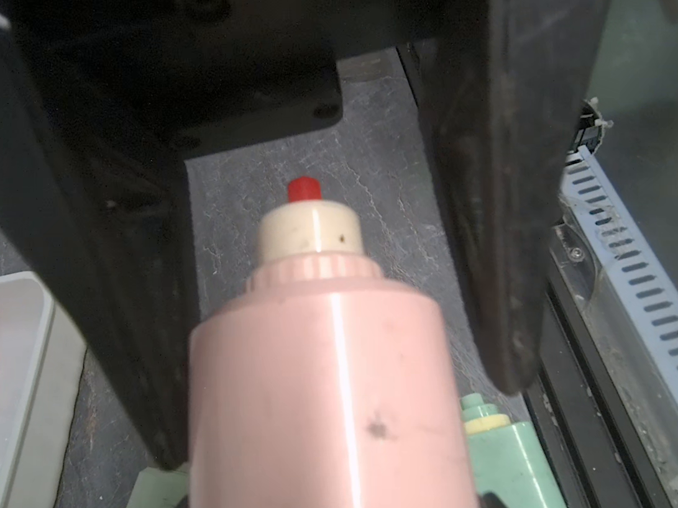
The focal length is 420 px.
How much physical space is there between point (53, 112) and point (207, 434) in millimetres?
57

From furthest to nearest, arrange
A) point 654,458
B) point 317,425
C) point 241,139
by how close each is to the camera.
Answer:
point 654,458
point 241,139
point 317,425

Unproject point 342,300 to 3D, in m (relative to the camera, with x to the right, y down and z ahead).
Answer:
(0.000, 0.008, 0.072)

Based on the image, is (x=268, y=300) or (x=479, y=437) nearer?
(x=268, y=300)

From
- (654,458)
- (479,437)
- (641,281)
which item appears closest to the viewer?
(479,437)

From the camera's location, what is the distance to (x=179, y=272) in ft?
0.348

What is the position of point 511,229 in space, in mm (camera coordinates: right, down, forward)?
(30, -4, 74)

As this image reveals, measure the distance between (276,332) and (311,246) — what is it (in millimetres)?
25

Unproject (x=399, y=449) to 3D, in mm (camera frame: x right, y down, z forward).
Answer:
(10, 30, 65)

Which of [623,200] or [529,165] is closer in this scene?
[529,165]

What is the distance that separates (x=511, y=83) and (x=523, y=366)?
0.160 ft

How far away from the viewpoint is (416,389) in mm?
71

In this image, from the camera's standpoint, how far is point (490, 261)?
79mm

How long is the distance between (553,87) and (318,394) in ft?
0.195

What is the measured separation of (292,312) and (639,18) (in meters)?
0.575

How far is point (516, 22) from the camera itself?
6.5 cm

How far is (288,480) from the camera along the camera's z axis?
0.063m

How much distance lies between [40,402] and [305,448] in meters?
0.387

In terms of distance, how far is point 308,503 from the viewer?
0.200 feet

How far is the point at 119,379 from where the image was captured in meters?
0.077

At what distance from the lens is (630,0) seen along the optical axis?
1.589 feet

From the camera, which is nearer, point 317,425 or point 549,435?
point 317,425

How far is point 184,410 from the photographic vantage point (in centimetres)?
9.1
